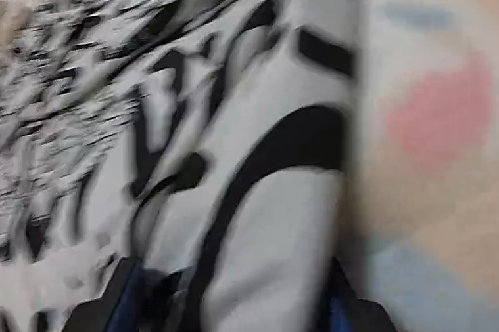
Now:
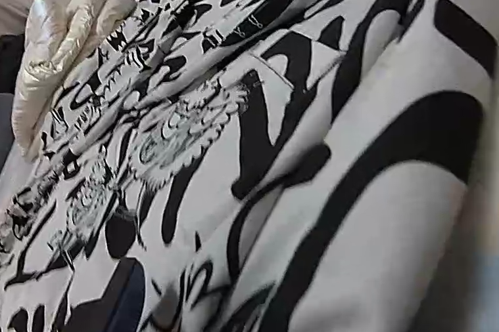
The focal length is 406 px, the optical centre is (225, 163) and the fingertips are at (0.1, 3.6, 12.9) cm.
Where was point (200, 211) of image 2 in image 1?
[102, 214]
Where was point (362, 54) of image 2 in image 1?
[230, 69]
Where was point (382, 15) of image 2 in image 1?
[250, 32]
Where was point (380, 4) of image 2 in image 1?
[250, 22]
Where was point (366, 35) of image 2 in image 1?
[236, 51]
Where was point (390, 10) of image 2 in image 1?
[257, 28]
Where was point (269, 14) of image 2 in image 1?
[157, 27]
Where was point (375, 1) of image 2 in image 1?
[246, 18]
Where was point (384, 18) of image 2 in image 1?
[251, 35]
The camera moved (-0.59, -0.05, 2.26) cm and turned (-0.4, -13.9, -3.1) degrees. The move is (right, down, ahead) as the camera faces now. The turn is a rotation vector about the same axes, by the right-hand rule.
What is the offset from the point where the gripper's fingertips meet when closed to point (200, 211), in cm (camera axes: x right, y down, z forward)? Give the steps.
In image 1: (102, 214)
Lens distortion: small
With the camera's turn undone = (102, 214) rotated by (0.4, 13.9, 3.1) degrees = (202, 205)
Parallax in y = 205 - 211 = -6 px, too small to triangulate
Depth by eye ≈ 15.7 cm
Right of the camera = (x - centre x) · depth / focal length = (200 - 225) · 15.7 / 406 = -1.0 cm
Down from the camera = (y - centre y) · depth / focal length = (211 - 163) · 15.7 / 406 = 1.9 cm
Offset = (right, down, depth) - fingertips = (-1.0, 1.9, 15.7) - (0.1, 3.6, 12.9) = (-1.1, -1.7, 2.8) cm
Between the fingers? no
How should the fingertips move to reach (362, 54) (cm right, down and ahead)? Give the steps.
In image 1: (230, 69)
Lens distortion: too large to triangulate
Depth by eye ≈ 12.4 cm
Right of the camera ≈ 4.5 cm
Down from the camera ≈ -3.6 cm
Offset = (right, down, depth) - fingertips = (4.5, -3.6, 12.4) - (0.1, 3.6, 12.9) = (4.4, -7.2, -0.5) cm
Between the fingers? no
